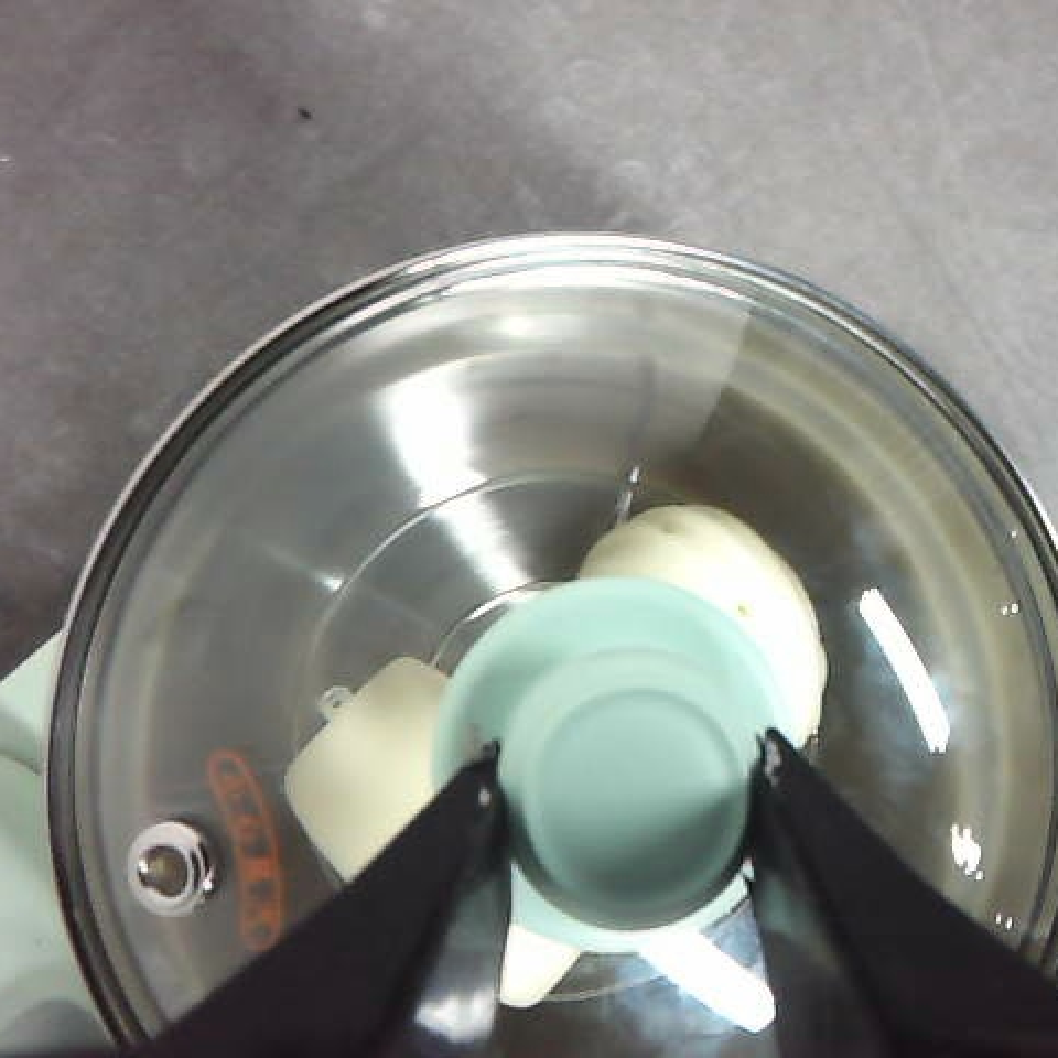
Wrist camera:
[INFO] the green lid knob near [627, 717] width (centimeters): 3.8
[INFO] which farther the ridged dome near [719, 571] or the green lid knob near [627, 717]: ridged dome
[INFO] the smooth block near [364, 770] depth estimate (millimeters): 170
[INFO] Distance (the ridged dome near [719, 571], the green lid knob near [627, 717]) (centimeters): 7.2
